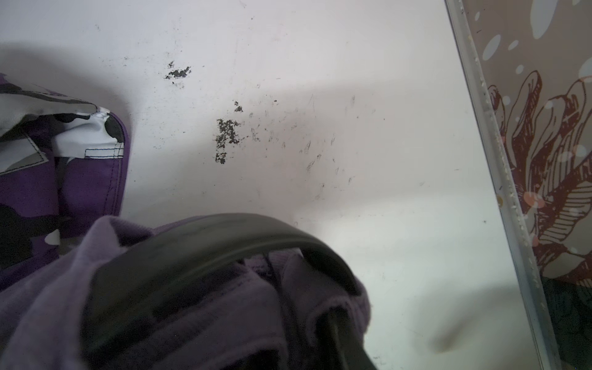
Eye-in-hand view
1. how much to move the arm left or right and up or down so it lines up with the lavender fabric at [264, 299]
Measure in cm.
Left 1.1 cm; up 2.0 cm
